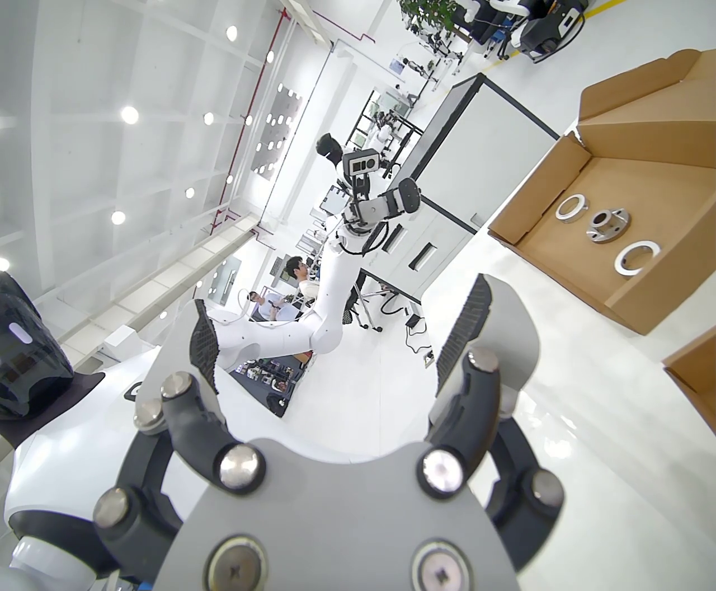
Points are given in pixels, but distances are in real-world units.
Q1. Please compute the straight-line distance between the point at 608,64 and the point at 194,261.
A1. 6.63 meters

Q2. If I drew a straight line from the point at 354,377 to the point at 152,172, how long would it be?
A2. 4.50 meters

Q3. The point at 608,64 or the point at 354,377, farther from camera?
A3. the point at 354,377

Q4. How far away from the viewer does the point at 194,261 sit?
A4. 5.83 meters

